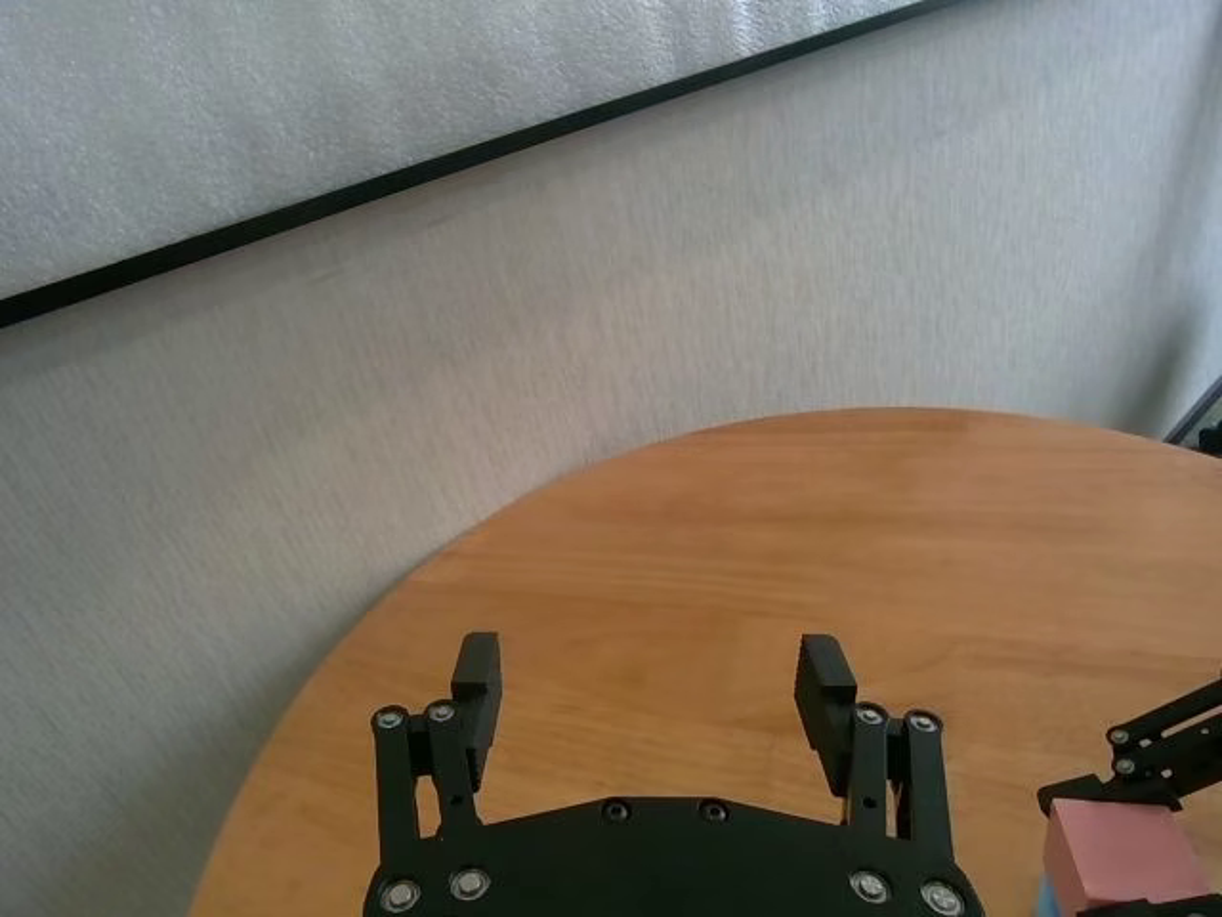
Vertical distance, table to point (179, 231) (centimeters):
25.5
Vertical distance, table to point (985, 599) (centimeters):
0.0
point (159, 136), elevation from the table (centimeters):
29.7
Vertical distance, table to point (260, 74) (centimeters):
31.2
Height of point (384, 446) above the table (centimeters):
8.9
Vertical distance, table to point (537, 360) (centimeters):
9.4
